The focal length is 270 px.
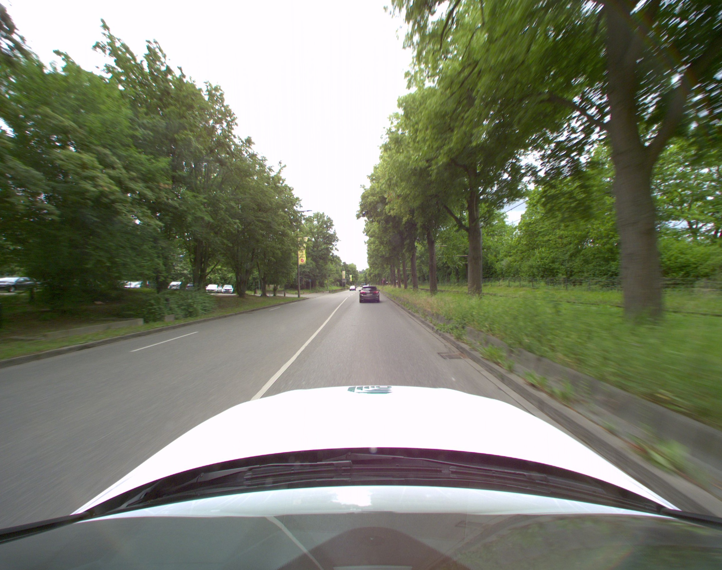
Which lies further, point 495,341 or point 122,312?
point 122,312

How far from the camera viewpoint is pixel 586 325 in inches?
169

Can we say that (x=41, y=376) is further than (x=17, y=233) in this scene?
No

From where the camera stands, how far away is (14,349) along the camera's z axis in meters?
6.84

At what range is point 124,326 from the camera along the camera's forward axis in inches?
409

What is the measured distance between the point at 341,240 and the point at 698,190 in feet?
171

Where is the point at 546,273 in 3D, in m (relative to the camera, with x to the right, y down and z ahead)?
(19.16, -1.06, 28.66)

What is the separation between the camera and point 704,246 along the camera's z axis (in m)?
18.1

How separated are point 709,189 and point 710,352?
27999 mm

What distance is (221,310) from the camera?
56.6 ft

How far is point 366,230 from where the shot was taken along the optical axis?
2868 centimetres

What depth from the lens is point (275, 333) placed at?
877 cm

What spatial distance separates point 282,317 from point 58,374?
846cm

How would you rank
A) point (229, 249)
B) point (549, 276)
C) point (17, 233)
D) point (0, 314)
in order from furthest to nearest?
point (549, 276)
point (229, 249)
point (17, 233)
point (0, 314)

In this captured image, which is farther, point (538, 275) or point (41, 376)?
point (538, 275)

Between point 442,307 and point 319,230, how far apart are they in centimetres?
5490

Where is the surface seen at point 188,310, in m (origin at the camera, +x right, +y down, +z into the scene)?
(-9.16, 1.39, 13.95)

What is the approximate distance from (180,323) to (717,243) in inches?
1256

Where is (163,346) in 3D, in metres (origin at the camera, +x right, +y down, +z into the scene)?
(-5.52, 1.70, 7.34)

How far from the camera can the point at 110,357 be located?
636 cm

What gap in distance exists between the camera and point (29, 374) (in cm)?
522

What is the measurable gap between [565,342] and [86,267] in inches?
626

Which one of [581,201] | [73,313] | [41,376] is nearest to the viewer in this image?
[41,376]
